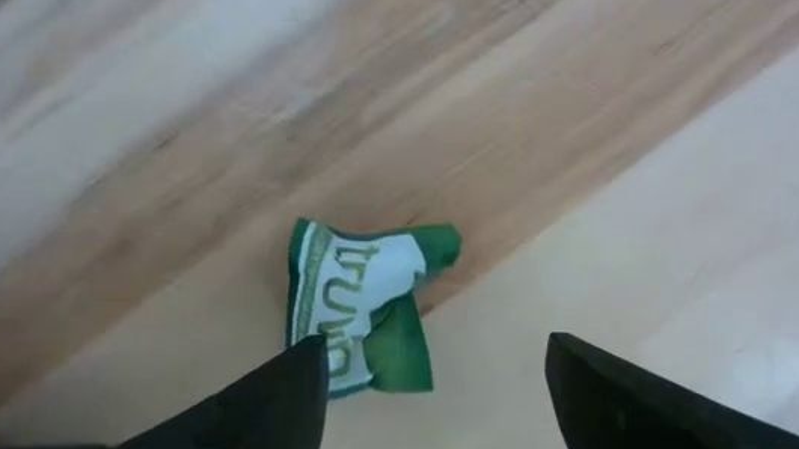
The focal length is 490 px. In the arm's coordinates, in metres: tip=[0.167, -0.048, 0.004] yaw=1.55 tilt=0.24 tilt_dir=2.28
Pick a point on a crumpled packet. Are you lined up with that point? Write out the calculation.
Crumpled packet: at (362, 305)
Where the gripper would land: (419, 325)
Error right in the picture ~ -0.015 m
Error up in the picture ~ 0.007 m
Picture right, in the arm's axes = (cos(yaw), sin(yaw)) = (cos(1.55), sin(1.55)) = (0.021, 1.000)
Picture up, in the arm's axes = (-sin(yaw), cos(yaw)) = (-1.000, 0.021)
Move = error right * picture right + error up * picture up = -0.015 * (0.021, 1.000) + 0.007 * (-1.000, 0.021) = (-0.007, -0.015) m
Goal = tip + move = (0.167, -0.048) + (-0.007, -0.015) = (0.160, -0.063) m
Length of the move = sqrt((-0.007)**2 + (-0.015)**2) = 0.017 m
Lined up (within 0.02 m)? 0.017 < 0.02, so yes
